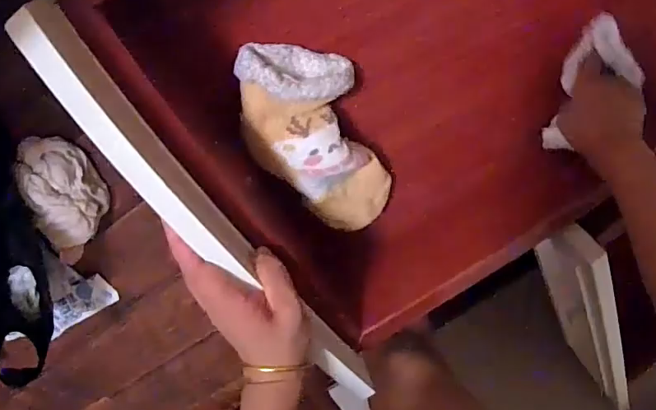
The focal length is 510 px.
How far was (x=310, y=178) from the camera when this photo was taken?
1.538 feet

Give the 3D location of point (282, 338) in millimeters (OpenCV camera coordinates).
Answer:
(-35, 97, 363)

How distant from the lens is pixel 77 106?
0.894 feet

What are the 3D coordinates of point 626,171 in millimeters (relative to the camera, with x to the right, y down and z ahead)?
(251, -30, 376)

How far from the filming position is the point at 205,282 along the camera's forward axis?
1.165 ft

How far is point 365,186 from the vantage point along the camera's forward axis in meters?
0.507

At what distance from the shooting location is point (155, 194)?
0.314m

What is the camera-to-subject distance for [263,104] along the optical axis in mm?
432

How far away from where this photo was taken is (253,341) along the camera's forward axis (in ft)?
1.194

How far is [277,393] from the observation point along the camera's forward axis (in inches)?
14.49

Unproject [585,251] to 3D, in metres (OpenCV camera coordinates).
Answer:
(0.263, 0.048, 0.473)

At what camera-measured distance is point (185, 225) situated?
0.335 meters

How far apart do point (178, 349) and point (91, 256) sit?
330 millimetres
